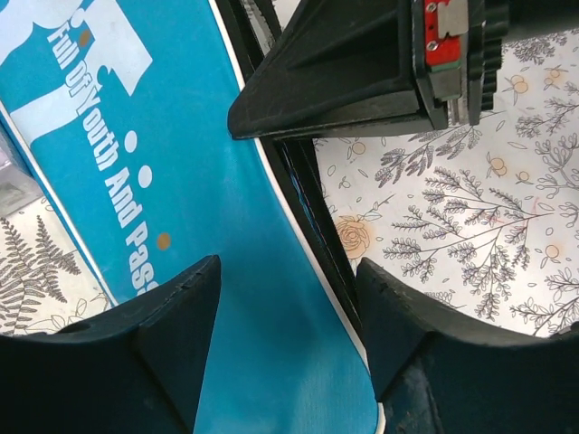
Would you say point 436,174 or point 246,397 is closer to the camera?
point 246,397

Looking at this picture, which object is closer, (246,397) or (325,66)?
(325,66)

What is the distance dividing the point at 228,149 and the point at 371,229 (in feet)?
0.392

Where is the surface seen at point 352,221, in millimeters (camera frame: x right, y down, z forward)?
(41, 1, 237)

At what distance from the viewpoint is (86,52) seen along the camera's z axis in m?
0.203

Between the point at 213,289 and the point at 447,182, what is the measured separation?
0.183m

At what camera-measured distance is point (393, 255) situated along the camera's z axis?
0.233 metres

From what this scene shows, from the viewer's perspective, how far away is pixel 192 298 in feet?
0.354

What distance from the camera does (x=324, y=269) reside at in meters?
0.141

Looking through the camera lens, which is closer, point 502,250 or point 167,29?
point 167,29

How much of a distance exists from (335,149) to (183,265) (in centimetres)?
13.6

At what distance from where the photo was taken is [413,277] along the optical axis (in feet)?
0.757

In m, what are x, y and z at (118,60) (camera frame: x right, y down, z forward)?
(-0.096, -0.089, 0.194)

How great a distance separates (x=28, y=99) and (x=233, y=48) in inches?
5.52

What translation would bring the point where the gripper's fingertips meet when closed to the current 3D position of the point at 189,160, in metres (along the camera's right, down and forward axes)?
(-0.046, -0.048, 0.018)

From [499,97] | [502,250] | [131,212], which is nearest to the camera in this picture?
[131,212]

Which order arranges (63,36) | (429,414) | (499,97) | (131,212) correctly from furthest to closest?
(499,97) → (63,36) → (131,212) → (429,414)

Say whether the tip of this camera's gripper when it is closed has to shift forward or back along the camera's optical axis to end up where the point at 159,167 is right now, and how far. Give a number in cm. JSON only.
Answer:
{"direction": "forward", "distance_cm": 2.6}

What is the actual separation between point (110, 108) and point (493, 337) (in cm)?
20.3

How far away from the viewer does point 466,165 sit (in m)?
0.247

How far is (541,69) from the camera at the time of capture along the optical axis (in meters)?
0.265

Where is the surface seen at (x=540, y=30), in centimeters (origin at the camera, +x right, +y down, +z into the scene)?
(7.8, -5.9, 10.8)

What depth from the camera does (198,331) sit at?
11.6 cm

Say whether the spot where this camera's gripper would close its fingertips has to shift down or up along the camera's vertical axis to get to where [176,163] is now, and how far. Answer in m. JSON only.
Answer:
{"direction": "up", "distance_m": 0.047}

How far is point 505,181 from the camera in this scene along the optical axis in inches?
9.68

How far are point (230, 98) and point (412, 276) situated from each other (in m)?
0.158

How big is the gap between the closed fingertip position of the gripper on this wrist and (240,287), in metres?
0.022
